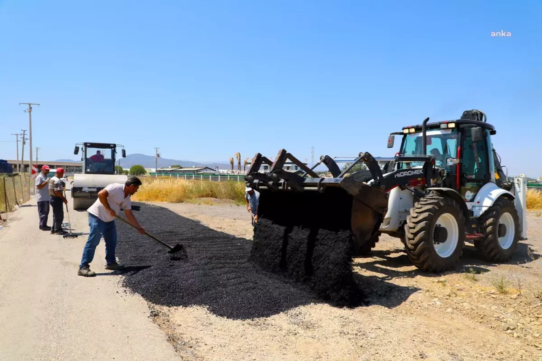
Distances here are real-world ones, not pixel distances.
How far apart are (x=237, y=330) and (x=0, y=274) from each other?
4.20m

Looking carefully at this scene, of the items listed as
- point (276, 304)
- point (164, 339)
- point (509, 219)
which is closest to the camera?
point (164, 339)

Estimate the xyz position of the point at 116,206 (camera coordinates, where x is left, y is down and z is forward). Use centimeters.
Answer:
(247, 42, 652)

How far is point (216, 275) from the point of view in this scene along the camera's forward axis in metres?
5.85

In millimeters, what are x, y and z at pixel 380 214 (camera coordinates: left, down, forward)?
(-1562, 490, 5797)

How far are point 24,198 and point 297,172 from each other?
20.3 meters

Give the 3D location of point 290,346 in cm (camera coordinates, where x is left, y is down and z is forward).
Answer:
(-19, 157, 385)

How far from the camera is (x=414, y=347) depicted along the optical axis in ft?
12.6

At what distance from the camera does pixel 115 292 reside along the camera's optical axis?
5.36 m

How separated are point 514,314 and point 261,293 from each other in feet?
9.83

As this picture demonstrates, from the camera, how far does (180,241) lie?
853 centimetres

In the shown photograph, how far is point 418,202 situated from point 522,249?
4.43 m

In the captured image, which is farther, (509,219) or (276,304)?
(509,219)

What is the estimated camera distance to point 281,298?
198 inches

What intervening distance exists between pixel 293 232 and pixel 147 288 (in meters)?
2.14

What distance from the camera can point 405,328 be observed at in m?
4.28

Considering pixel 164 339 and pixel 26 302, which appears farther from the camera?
pixel 26 302

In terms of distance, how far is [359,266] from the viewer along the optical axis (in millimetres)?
6973

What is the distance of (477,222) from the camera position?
24.2 feet

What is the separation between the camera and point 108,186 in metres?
6.42

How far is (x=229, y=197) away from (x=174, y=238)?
13341 mm

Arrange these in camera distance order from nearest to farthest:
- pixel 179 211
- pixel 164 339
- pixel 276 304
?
pixel 164 339 → pixel 276 304 → pixel 179 211

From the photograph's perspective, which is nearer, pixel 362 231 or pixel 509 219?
pixel 362 231
